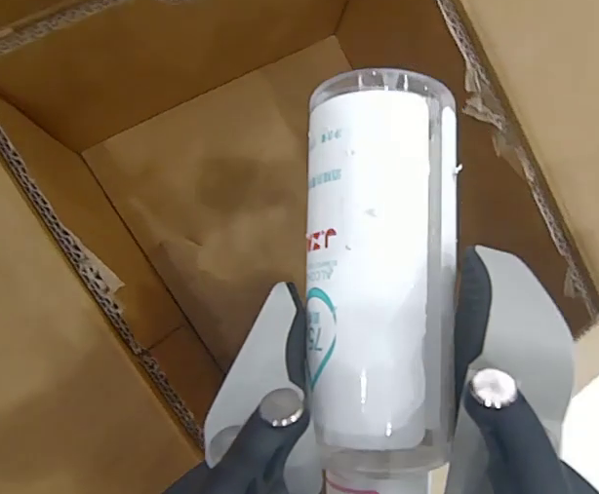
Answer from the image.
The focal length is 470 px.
Q1. Is point (69, 408) out past 0.4 meters from the camera?
A1. Nope.

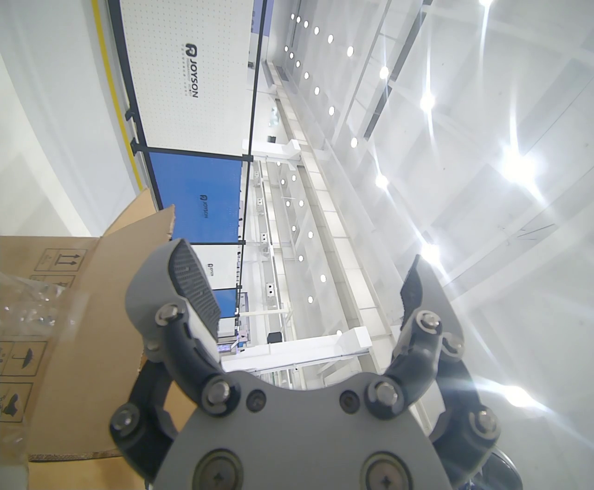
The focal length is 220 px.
Q2. Is point (230, 165) out past 5.1 meters from the camera?
A2. Nope.

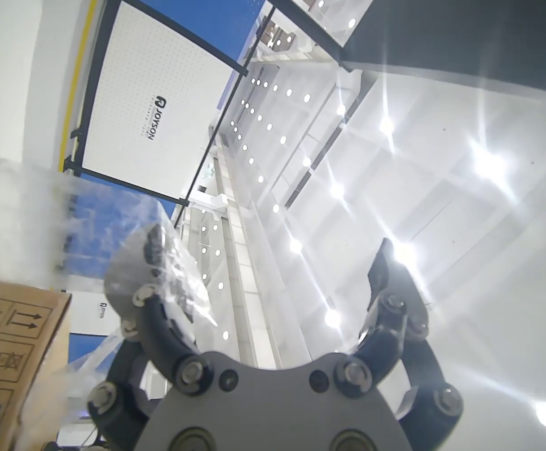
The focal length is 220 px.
Q3. Is point (416, 170) out past 1.6 meters from the camera?
A3. Yep.

